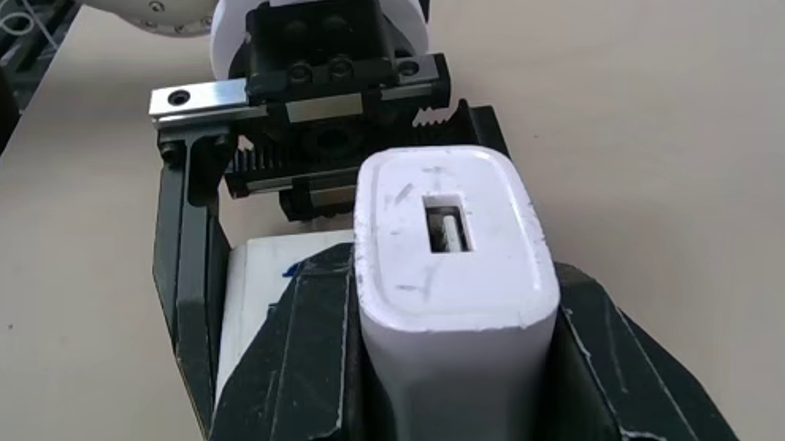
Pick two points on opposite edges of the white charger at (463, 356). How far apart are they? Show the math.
Actual span ≈ 1.9 cm
Endpoints: (371, 360), (544, 354)
Span in the image = √((544 - 371)² + (360 - 354)²) = 173 px
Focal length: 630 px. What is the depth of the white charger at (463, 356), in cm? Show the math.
Distance = focal length · actual span / span in the image = 630 · 1.9 / 173 = 6.9 cm
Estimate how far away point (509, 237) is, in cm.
7.8
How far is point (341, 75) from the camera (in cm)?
15.4
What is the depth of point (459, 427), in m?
0.075
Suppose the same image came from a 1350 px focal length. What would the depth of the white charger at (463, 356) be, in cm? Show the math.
Distance = focal length · actual span / span in the image = 1350 · 1.9 / 173 = 14.8 cm
